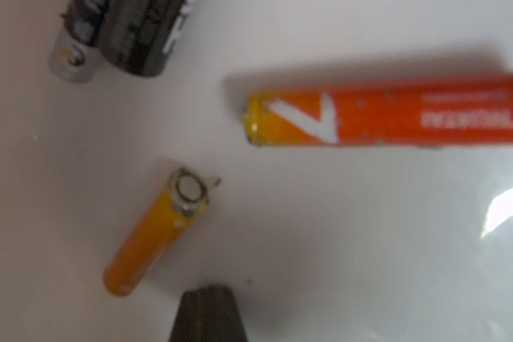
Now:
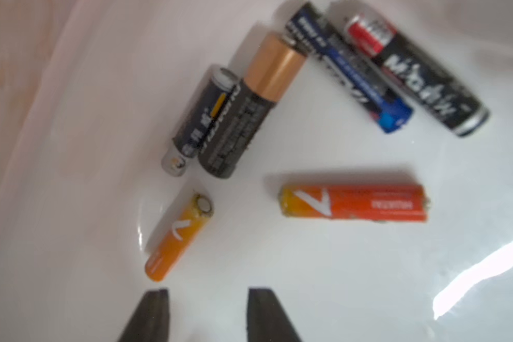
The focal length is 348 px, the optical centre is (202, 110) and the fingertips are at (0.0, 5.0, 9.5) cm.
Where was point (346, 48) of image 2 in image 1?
out of view
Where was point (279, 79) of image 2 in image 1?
out of view
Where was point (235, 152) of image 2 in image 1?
[160, 21]
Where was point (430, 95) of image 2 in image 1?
out of view
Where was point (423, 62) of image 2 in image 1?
out of view
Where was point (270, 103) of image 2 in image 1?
out of view
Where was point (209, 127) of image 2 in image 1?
out of view
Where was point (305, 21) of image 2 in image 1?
out of view
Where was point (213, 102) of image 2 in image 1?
out of view
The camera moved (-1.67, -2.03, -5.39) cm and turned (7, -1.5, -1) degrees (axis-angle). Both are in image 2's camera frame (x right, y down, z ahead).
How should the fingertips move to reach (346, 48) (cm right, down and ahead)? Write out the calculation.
Same point in image 1: out of view, so can't triangulate
Estimated depth ≈ 9.6 cm
Right of the camera = (x - centre x) * depth / focal length = (346 - 202) * 9.6 / 348 = 4.0 cm
Down from the camera = (y - centre y) * depth / focal length = (48 - 110) * 9.6 / 348 = -1.7 cm
Offset = (right, down, depth) - fingertips = (4.0, -1.7, 9.6) - (0.0, 5.0, 9.5) = (4.0, -6.7, 0.1) cm
Between the fingers? no
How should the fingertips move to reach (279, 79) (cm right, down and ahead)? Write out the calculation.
Same point in image 1: out of view, so can't triangulate
Estimated depth ≈ 10.3 cm
Right of the camera = (x - centre x) * depth / focal length = (279 - 202) * 10.3 / 348 = 2.3 cm
Down from the camera = (y - centre y) * depth / focal length = (79 - 110) * 10.3 / 348 = -0.9 cm
Offset = (right, down, depth) - fingertips = (2.3, -0.9, 10.3) - (0.0, 5.0, 9.5) = (2.3, -5.9, 0.8) cm
Between the fingers? no
